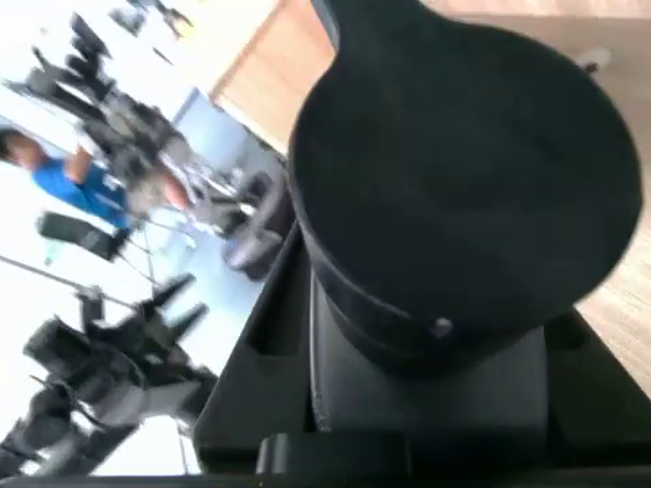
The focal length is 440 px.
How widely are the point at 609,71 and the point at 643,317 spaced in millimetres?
381

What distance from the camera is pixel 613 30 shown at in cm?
62.9

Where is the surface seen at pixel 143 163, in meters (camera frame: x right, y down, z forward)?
(-0.732, -0.328, 1.850)

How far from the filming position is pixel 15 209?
9.811 feet

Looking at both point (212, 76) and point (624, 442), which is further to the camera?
point (212, 76)

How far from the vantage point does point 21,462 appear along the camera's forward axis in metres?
0.610

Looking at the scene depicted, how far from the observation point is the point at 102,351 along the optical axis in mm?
601

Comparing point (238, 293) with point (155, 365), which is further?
point (238, 293)

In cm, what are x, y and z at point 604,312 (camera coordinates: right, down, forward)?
(29.3, 7.2, 44.5)

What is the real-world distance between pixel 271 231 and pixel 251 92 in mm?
1191

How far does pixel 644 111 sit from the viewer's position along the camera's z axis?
20.82 inches

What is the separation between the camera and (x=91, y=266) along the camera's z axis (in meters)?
3.108

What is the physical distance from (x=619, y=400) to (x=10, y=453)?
0.749m

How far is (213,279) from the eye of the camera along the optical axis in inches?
106.46

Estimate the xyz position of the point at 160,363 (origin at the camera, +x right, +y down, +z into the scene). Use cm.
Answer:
(-22.5, 16.5, 63.0)

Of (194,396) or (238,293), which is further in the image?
(238,293)

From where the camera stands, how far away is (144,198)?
2829 mm

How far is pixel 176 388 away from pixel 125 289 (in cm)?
284.7

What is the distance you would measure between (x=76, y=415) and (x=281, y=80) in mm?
783

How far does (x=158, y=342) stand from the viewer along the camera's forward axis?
0.613m

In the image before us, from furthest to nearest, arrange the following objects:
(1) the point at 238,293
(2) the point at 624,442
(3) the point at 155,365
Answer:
(1) the point at 238,293 > (3) the point at 155,365 > (2) the point at 624,442

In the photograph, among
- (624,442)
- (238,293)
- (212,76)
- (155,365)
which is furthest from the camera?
(238,293)
